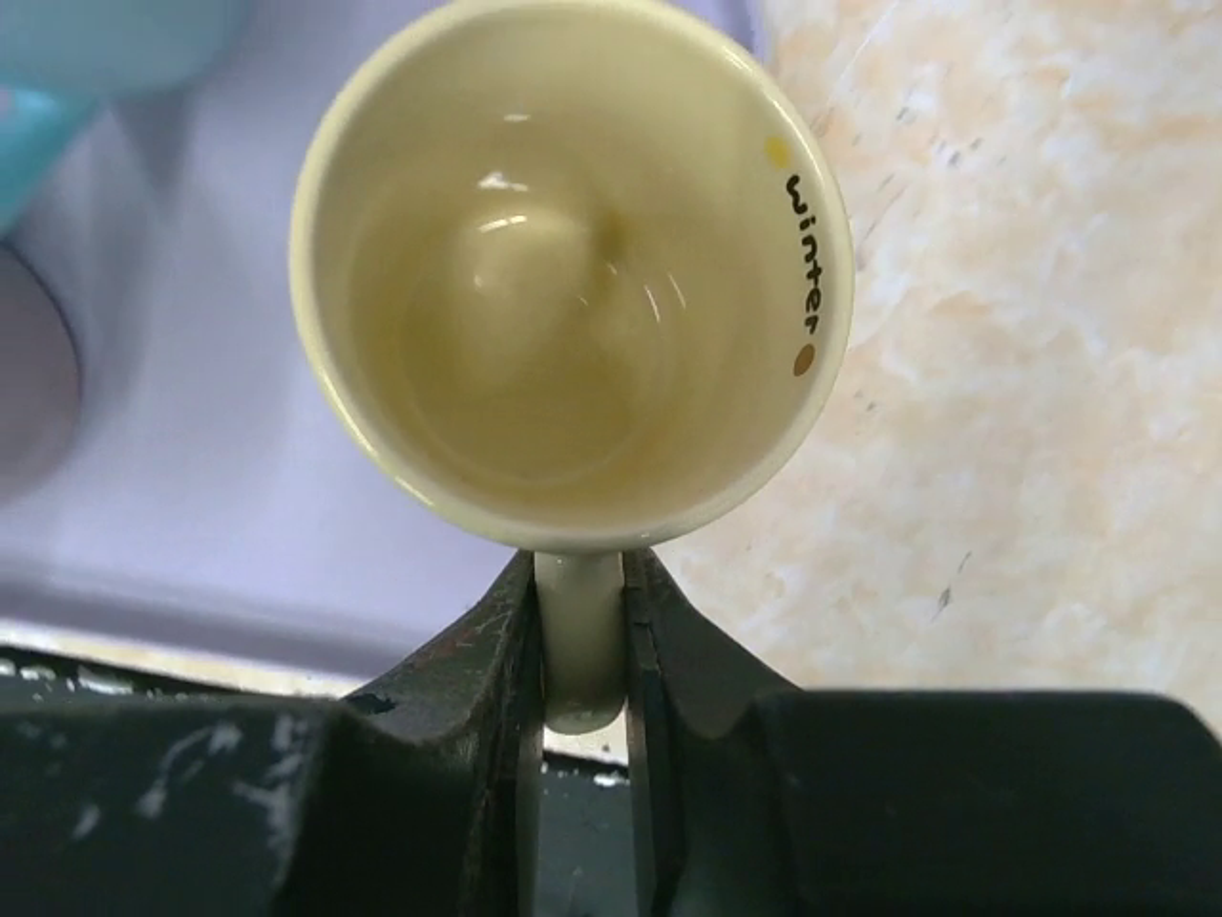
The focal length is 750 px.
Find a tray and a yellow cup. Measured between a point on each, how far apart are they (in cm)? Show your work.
Tray: at (214, 516), depth ≈ 21.1 cm
Yellow cup: at (569, 249), depth ≈ 14.6 cm
Difference in the image plane ≈ 11.9 cm
Depth difference = 21.1 − 14.6 = 6.5 cm
Distance = √(difference in the image plane² + depth difference²) = √(11.9² + 6.5²) = 13.6 cm
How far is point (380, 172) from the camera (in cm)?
10.8
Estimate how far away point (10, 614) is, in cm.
20.9
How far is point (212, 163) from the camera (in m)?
0.189
